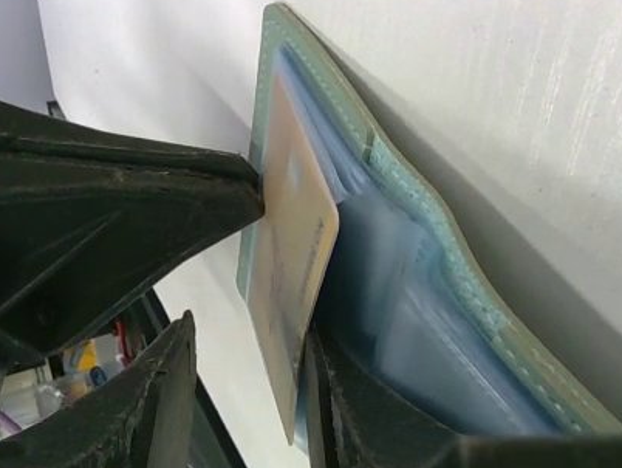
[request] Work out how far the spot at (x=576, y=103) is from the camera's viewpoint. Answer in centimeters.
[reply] 8.1 centimeters.
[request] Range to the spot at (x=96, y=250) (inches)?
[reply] 6.3 inches.
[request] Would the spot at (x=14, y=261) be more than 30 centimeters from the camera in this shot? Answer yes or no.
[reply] No.
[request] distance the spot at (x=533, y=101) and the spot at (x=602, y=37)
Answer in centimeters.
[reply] 1.3 centimeters.
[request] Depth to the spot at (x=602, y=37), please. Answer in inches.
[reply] 3.0 inches.
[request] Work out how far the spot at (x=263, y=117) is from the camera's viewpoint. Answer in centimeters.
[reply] 16.0 centimeters.
